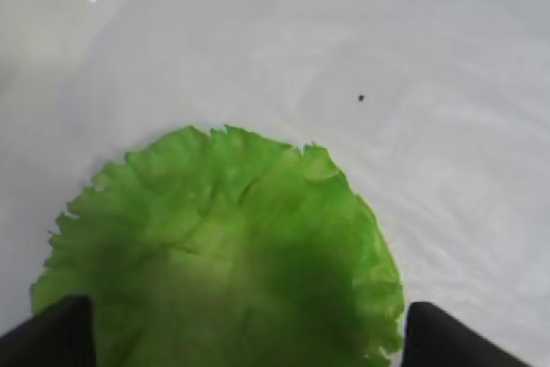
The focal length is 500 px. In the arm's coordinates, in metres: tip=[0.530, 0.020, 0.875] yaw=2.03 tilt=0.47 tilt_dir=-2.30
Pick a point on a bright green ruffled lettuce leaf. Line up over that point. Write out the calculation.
Bright green ruffled lettuce leaf: at (221, 309)
Spot straight below the gripper: (277, 305)
Offset right in the picture ≈ -0.018 m
Offset up in the picture ≈ -0.001 m
Picture right, in the arm's axes = (cos(yaw), sin(yaw)) = (cos(2.03), sin(2.03)) = (-0.443, 0.896)
Picture up, in the arm's axes = (-sin(yaw), cos(yaw)) = (-0.896, -0.443)
Move = offset right * picture right + offset up * picture up = -0.018 * (-0.443, 0.896) + (-0.001) * (-0.896, -0.443) = (0.009, -0.016) m
Target = tip + move = (0.530, 0.020) + (0.009, -0.016) = (0.539, 0.004) m
Length of the move = sqrt(0.009^2 + (-0.016)^2) = 0.018 m
Lined up to begin with (within 0.02 m)? 0.018 < 0.02, so yes
